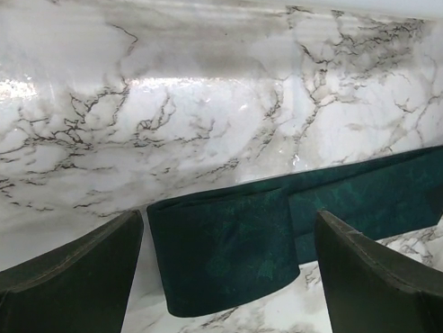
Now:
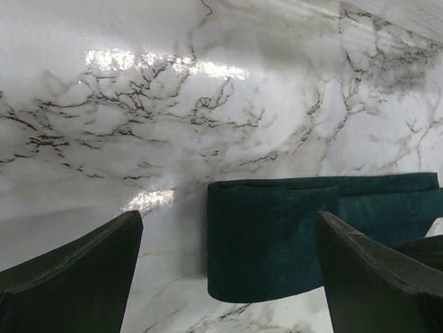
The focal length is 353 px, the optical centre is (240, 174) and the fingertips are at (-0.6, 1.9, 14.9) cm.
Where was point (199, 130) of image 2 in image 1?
[145, 151]
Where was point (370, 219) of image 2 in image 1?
[356, 203]
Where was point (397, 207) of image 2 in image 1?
[392, 184]
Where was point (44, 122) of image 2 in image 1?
out of view
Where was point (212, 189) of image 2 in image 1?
[151, 211]
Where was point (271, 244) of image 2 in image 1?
[210, 258]
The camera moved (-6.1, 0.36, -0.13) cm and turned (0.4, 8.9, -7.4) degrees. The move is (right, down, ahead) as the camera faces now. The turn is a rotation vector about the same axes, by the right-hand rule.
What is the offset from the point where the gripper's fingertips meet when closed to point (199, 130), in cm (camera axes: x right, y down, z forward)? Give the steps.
Same point in image 1: (145, 151)
Lens distortion: small
Corrected for the turn = (145, 151) rotated by (-0.4, -8.9, 7.4) degrees = (87, 136)
Shift in x = 87 - 199 = -112 px
Pixels from centre = 87 - 240 = -153 px
Depth = (focal length × move right - pixels from centre × move ahead) / shift = (353 × (-6.1) - (-153) × (-0.13)) / (-112) = (-2153.3 - 19.89) / (-112) = -2173.19 / (-112) = 19.4 cm
Right of the camera = (x - centre x) × depth / focal length = (199 - 240) × 19.4 / 353 = -2.3 cm
Down from the camera = (y - centre y) × depth / focal length = (130 - 174) × 19.4 / 353 = -2.4 cm
From the fingertips = (right, down, depth) - fingertips = (-2.3, -2.4, 19.4) - (-0.6, 1.9, 14.9) = (-1.7, -4.3, 4.5) cm
Between the fingers? no
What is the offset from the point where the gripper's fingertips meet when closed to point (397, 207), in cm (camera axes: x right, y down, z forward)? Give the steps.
Same point in image 1: (392, 184)
Lens distortion: small
Corrected for the turn = (392, 184) rotated by (-0.4, -8.9, 7.4) degrees = (328, 201)
Shift in x = 328 - 397 = -69 px
Pixels from centre = 328 - 240 = 88 px
Depth = (focal length × move right - pixels from centre × move ahead) / shift = (353 × (-6.1) - 88 × (-0.13)) / (-69) = (-2153.3 - (-11.44)) / (-69) = -2141.86 / (-69) = 31.0 cm
Right of the camera = (x - centre x) × depth / focal length = (397 - 240) × 31.0 / 353 = 13.8 cm
Down from the camera = (y - centre y) × depth / focal length = (207 - 174) × 31.0 / 353 = 2.9 cm
From the fingertips = (right, down, depth) - fingertips = (13.8, 2.9, 31.0) - (-0.6, 1.9, 14.9) = (14.4, 1.0, 16.1) cm
Between the fingers? no
